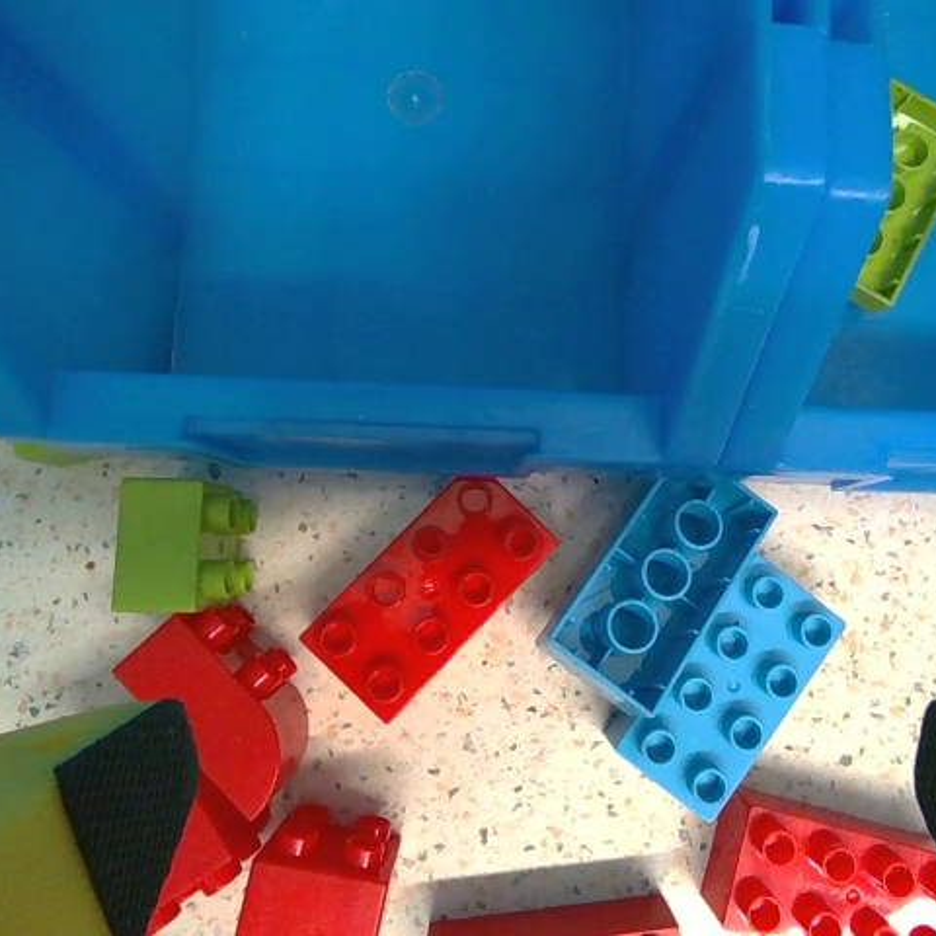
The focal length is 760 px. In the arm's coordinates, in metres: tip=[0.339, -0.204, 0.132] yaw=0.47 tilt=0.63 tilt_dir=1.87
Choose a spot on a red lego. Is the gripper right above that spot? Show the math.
Red lego: pixel (470, 550)
Going straight down, the gripper lands at: (506, 654)
Offset right in the picture: about -0.011 m
Offset up in the picture: about 0.028 m
Picture right, in the arm's axes = (cos(yaw), sin(yaw)) = (cos(0.47), sin(0.47)) = (0.892, 0.453)
Picture up, in the arm's axes = (-sin(yaw), cos(yaw)) = (-0.453, 0.892)
Move = offset right * picture right + offset up * picture up = -0.011 * (0.892, 0.453) + 0.028 * (-0.453, 0.892) = (-0.022, 0.020) m
New position = tip + move = (0.339, -0.204) + (-0.022, 0.020) = (0.317, -0.184) m
Distance to move = sqrt((-0.022)^2 + 0.020^2) = 0.030 m
Lined up (within 0.02 m)? 0.030 >= 0.02, so no
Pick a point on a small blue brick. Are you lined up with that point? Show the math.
Small blue brick: pixel (769, 634)
Going straight down, the gripper lands at: (506, 654)
Offset right in the picture: about 0.068 m
Offset up in the picture: about 0.006 m
Picture right, in the arm's axes = (cos(yaw), sin(yaw)) = (cos(0.47), sin(0.47)) = (0.892, 0.453)
Picture up, in the arm's axes = (-sin(yaw), cos(yaw)) = (-0.453, 0.892)
Move = offset right * picture right + offset up * picture up = 0.068 * (0.892, 0.453) + 0.006 * (-0.453, 0.892) = (0.058, 0.036) m
New position = tip + move = (0.339, -0.204) + (0.058, 0.036) = (0.397, -0.168) m
Distance to move = sqrt(0.058^2 + 0.036^2) = 0.068 m
Lined up (within 0.02 m)? 0.068 >= 0.02, so no
